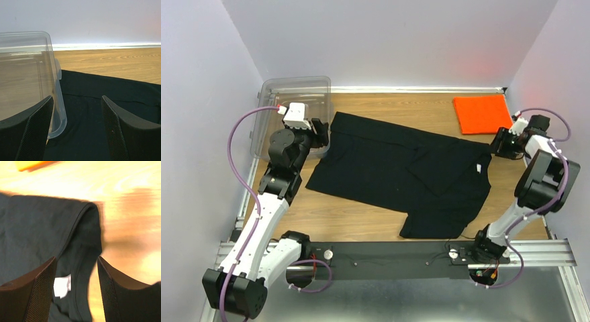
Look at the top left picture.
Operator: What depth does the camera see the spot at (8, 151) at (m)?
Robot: 0.062 m
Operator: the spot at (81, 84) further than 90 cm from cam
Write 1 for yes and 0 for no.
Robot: 0
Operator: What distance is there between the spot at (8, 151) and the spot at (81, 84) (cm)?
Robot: 44.7 cm
